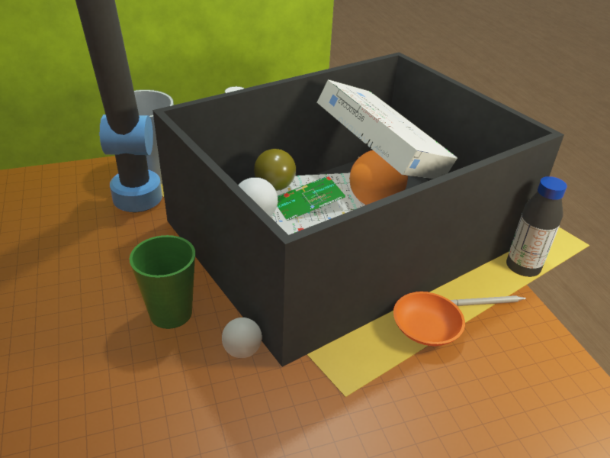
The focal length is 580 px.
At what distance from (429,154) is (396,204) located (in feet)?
0.491

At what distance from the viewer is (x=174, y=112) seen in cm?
71.0

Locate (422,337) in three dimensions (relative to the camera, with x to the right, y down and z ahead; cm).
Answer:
(13.2, 12.3, 65.1)

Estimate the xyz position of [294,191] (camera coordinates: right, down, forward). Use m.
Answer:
(-0.014, -0.050, 0.781)

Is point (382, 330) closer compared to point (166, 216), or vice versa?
point (382, 330)

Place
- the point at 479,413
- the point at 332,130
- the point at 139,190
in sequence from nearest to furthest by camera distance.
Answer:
1. the point at 479,413
2. the point at 139,190
3. the point at 332,130

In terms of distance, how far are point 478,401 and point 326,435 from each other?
6.42 inches

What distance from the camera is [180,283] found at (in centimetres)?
60.9

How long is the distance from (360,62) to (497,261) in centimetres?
34.5

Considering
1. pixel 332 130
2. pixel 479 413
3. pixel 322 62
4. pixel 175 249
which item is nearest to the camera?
pixel 479 413

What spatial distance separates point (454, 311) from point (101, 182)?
0.553 m

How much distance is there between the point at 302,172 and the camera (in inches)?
35.18

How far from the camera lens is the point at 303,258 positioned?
0.536 meters

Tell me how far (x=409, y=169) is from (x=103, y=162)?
0.504 metres

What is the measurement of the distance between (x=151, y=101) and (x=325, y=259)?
18.52 inches

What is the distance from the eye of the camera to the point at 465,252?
714 mm

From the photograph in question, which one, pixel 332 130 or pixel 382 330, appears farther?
pixel 332 130

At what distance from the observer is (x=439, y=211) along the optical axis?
24.75 inches

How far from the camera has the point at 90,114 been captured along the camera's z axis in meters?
1.201

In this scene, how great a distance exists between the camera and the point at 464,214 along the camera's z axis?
0.663 metres

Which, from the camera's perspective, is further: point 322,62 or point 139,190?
point 322,62

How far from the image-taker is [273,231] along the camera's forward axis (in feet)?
1.720

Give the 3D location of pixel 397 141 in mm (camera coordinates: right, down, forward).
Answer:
(112, -106, 697)
